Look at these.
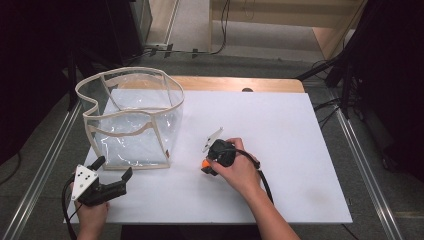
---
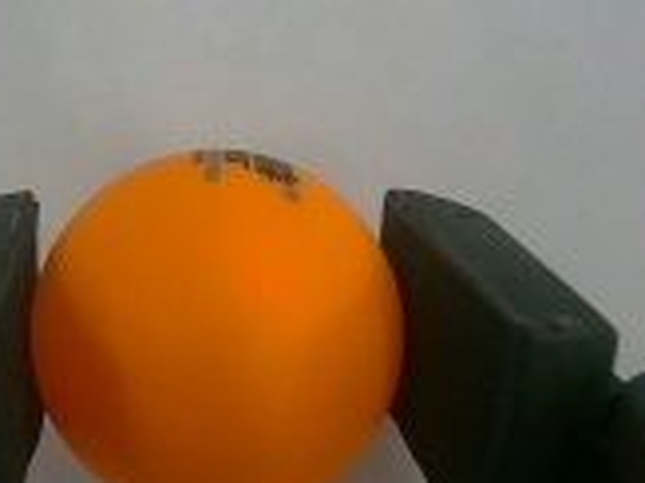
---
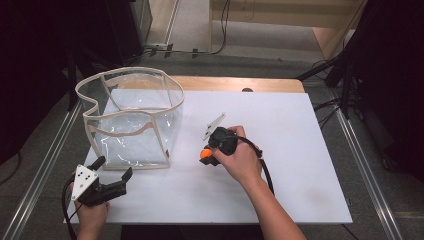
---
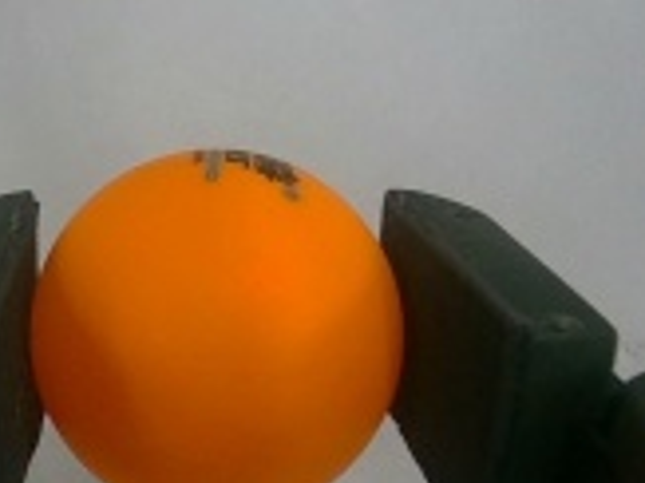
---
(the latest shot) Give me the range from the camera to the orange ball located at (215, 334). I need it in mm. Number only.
88

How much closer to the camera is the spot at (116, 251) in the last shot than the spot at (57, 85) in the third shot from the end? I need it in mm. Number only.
29

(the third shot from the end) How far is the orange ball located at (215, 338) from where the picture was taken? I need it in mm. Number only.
84

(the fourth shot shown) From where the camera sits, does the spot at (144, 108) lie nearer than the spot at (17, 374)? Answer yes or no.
no

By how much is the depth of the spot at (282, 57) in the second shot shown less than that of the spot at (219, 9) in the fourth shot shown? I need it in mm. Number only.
53

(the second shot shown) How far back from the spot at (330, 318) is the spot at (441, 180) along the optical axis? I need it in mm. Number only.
36

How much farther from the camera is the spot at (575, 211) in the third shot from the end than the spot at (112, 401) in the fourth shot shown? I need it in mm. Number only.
38

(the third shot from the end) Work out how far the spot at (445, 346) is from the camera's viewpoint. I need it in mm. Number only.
91

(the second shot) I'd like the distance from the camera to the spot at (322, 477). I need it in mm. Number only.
91

